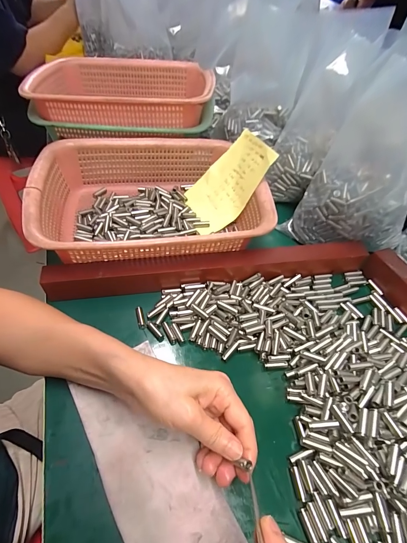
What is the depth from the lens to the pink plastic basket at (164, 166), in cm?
39.5
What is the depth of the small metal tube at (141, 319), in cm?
33.3
